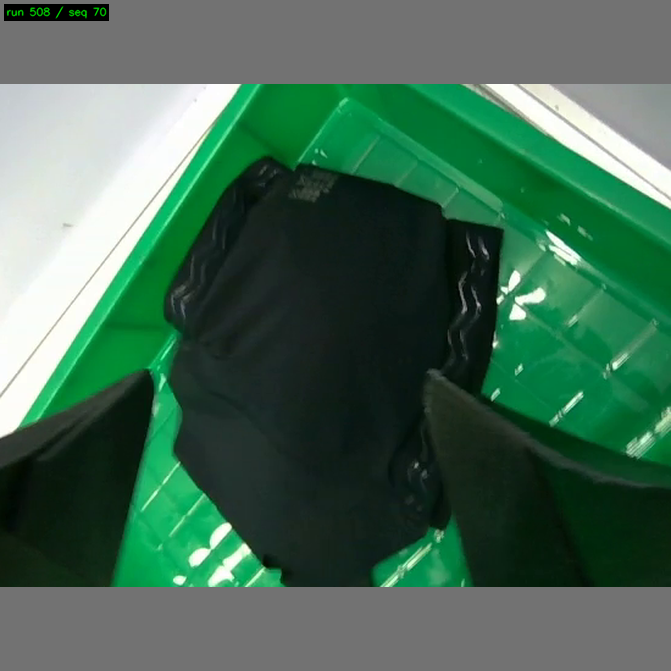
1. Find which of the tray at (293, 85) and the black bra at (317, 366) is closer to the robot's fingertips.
The black bra.
